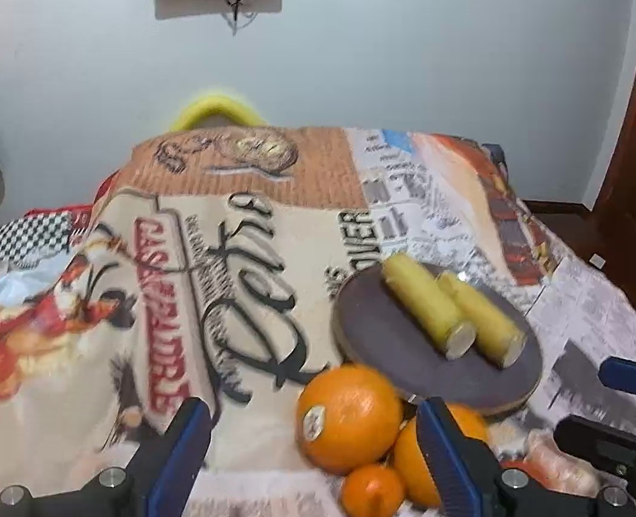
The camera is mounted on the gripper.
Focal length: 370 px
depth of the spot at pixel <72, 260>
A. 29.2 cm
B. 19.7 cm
A. 29.2 cm
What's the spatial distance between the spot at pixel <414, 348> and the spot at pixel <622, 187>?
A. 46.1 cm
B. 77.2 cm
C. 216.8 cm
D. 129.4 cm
C. 216.8 cm
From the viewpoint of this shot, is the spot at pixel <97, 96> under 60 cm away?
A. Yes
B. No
B. No
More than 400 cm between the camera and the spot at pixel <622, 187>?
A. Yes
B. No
B. No
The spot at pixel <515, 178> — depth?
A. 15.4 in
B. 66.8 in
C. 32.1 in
B. 66.8 in
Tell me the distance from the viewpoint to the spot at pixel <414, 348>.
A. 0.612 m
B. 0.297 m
B. 0.297 m
